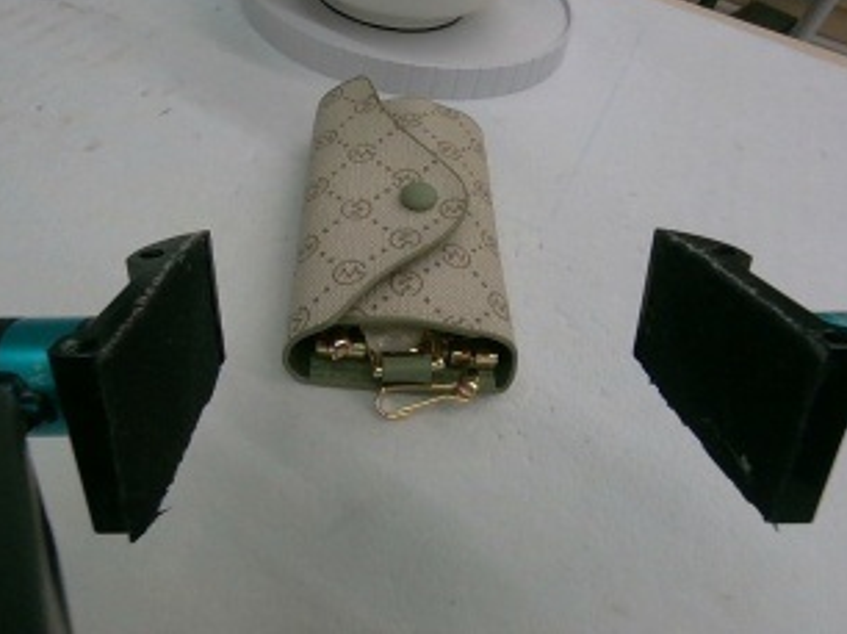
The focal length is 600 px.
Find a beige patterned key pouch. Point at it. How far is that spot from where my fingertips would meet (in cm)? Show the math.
Where the fingertips would meet: at (428, 336), depth ≈ 11.2 cm
Beige patterned key pouch: at (399, 322), depth ≈ 14.8 cm
Forward = object depth - fingertip depth = 14.8 - 11.2 = 3.6 cm
Right of the fingertips ≈ -0.4 cm
Down from the fingertips ≈ -0.1 cm
Total distance = sqrt(forward^2 + right^2 + down^2) = sqrt(3.6^2 + (-0.4)^2 + (-0.1)^2) = 3.6 cm
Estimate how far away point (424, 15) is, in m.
0.25
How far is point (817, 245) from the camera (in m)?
0.23
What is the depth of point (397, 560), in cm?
13.3
